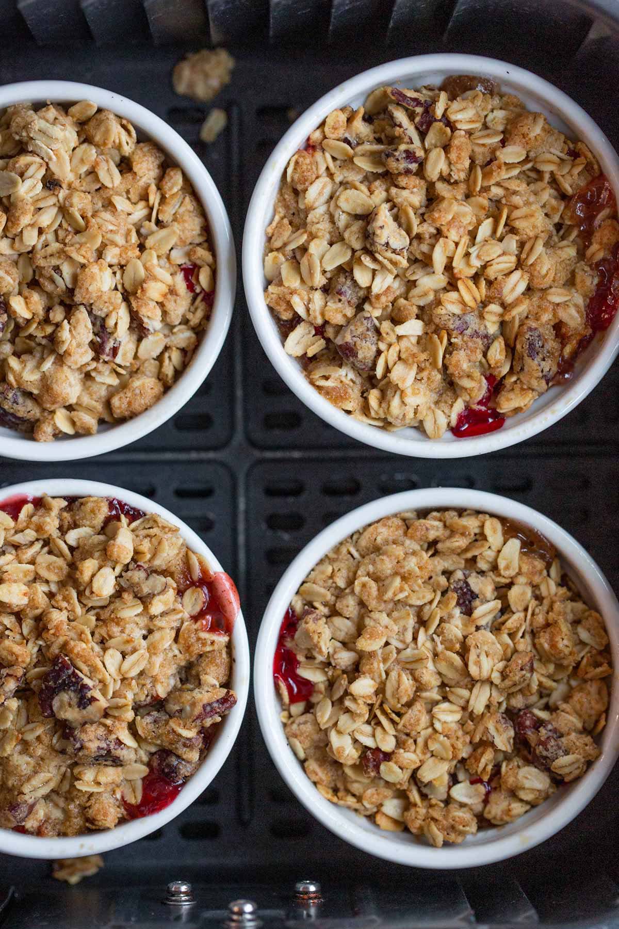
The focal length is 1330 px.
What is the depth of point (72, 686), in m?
0.32
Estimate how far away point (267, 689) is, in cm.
33.4
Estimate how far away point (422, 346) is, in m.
0.33
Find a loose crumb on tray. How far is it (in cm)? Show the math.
Location: (203, 74)
Edges: (175, 91), (232, 58)
Size in pixels = sqrt((232 - 175)^2 + (91 - 58)^2) = 66 px
True size: about 1.8 cm
Depth = focal length * true size / size in pixels = 1330 * 1.8 / 66 = 36.3 cm
